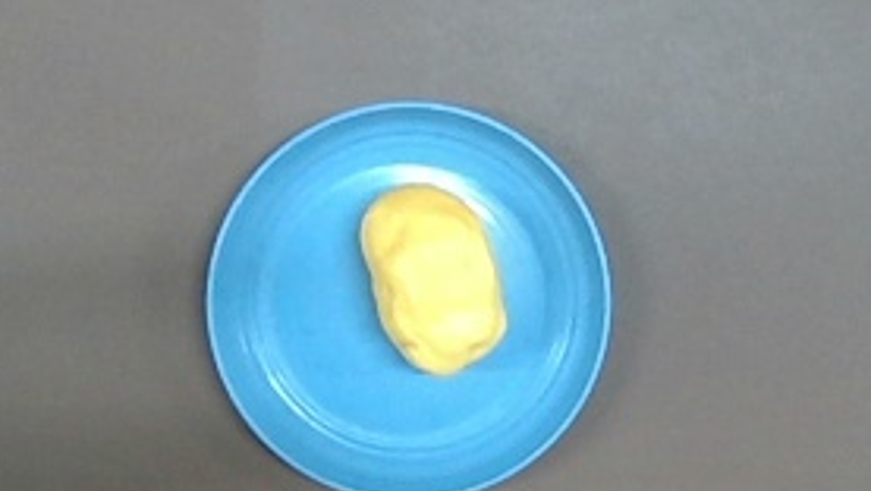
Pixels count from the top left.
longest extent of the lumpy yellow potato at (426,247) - 8.9 centimetres
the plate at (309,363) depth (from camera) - 61.8 centimetres
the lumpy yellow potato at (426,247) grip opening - 5.8 centimetres
